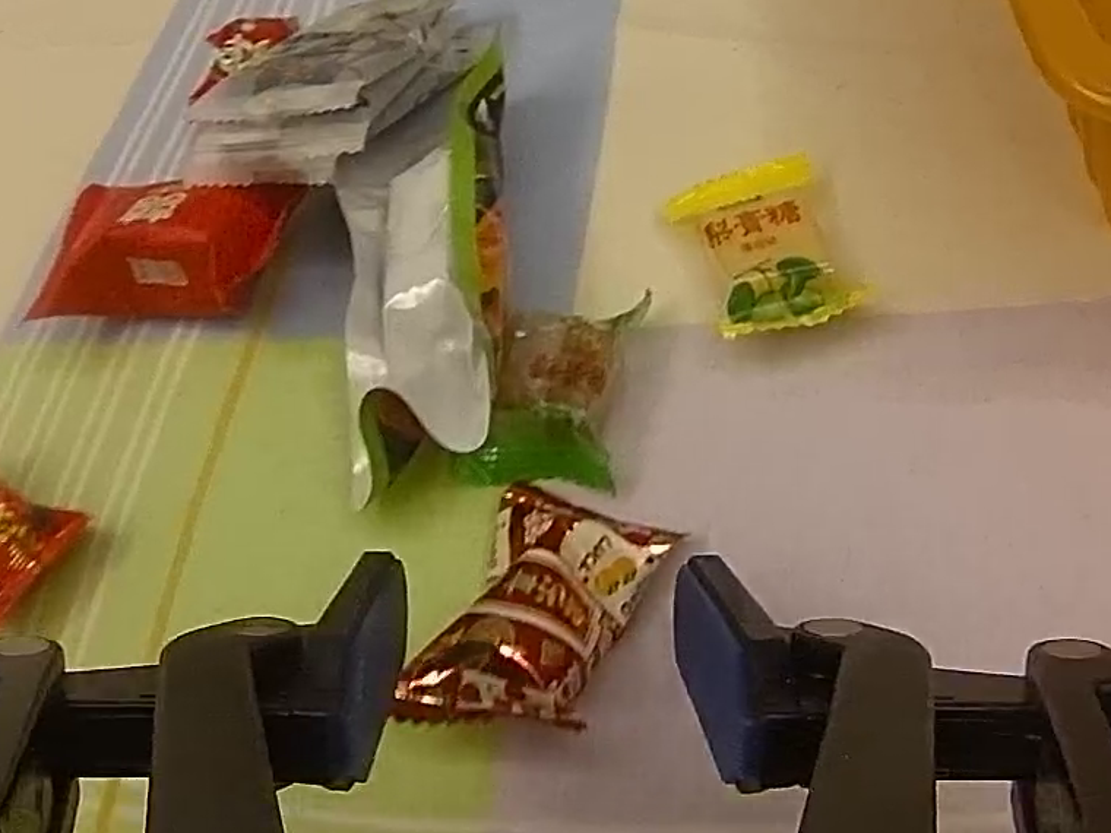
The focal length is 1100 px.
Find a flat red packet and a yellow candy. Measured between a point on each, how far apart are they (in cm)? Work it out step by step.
Flat red packet: at (168, 255), depth ~ 23.0 cm
Yellow candy: at (768, 244), depth ~ 21.1 cm
Offset in the image plane ~ 12.6 cm
Depth offset = 23.0 - 21.1 = 1.9 cm
Straight-line distance = sqrt(offset in the image plane**2 + depth offset**2) = sqrt(12.6**2 + 1.9**2) = 12.7 cm
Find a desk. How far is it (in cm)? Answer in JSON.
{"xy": [980, 478], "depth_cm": 18.3}
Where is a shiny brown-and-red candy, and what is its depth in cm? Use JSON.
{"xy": [537, 620], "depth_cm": 16.8}
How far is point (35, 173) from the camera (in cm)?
29.8
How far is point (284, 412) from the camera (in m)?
0.225
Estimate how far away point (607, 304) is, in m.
0.226
